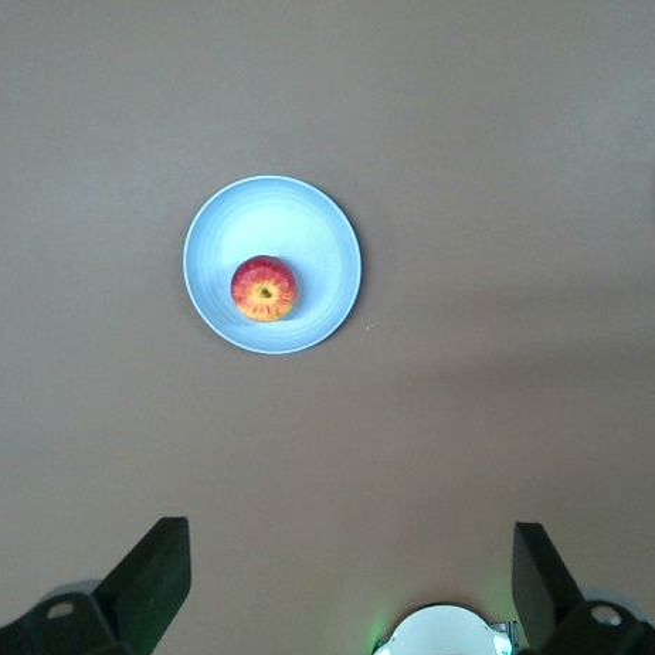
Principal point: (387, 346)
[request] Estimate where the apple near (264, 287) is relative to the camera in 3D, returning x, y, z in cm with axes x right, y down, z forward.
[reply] [-13.0, -6.3, 58.1]
